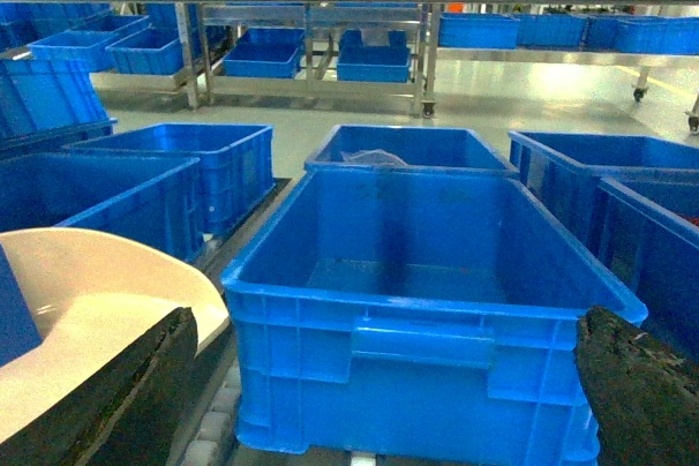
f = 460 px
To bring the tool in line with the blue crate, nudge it right.
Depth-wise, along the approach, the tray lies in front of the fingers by 19 cm.
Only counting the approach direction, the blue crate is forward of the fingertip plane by 18 cm.
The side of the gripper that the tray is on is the left.
